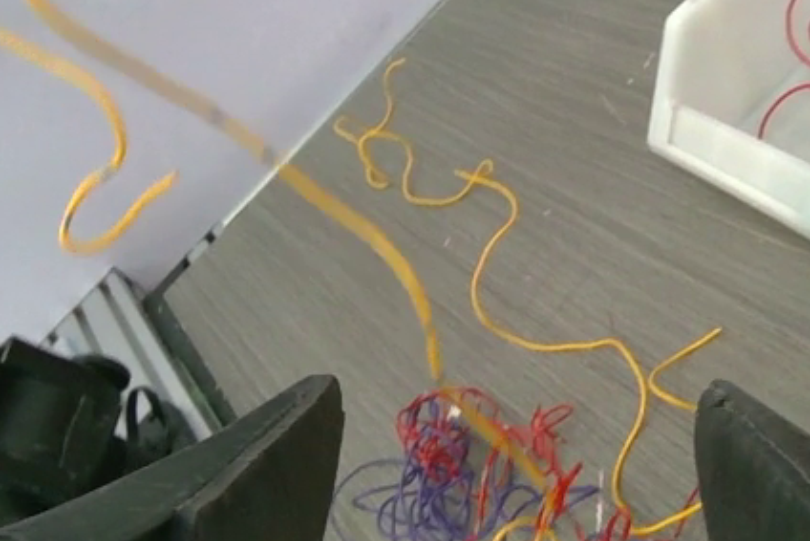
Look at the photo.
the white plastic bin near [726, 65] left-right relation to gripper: right
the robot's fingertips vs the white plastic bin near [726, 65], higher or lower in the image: lower
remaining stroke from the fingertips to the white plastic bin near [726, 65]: 10.8 in
